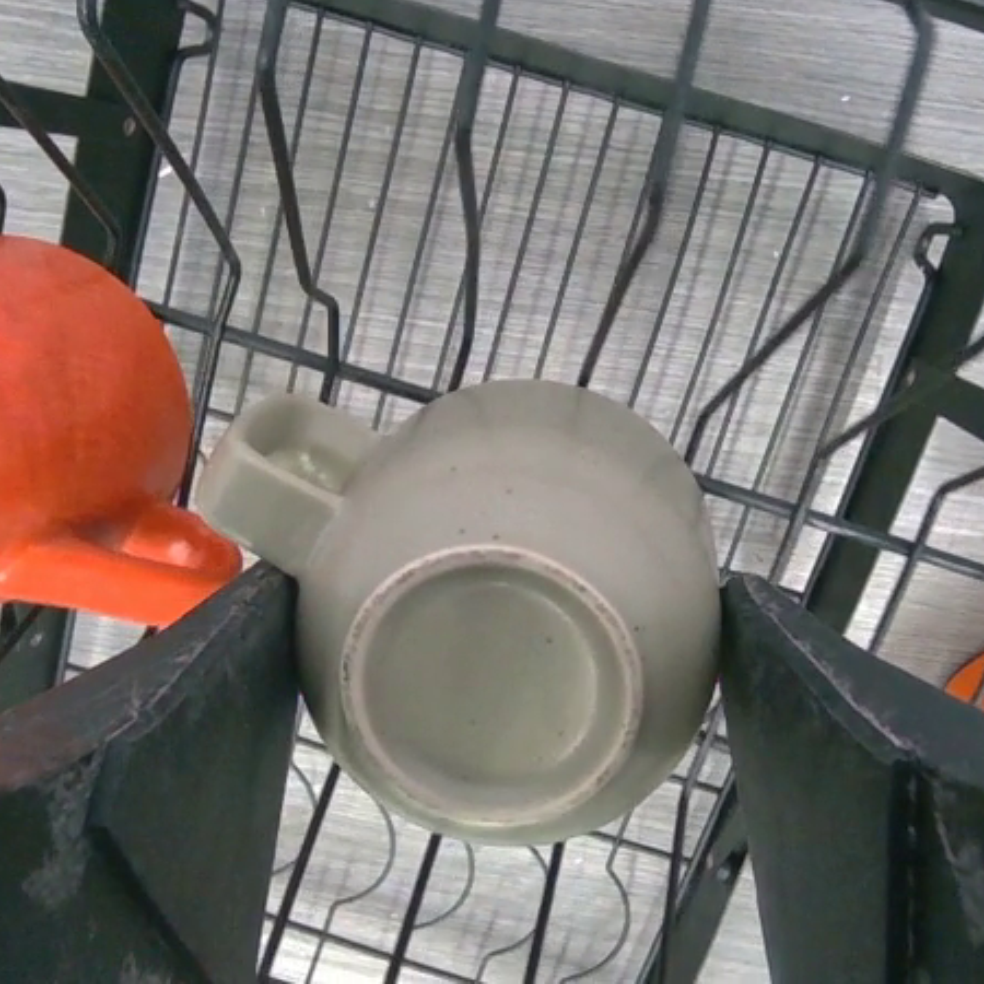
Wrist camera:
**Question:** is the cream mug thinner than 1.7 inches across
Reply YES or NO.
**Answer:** NO

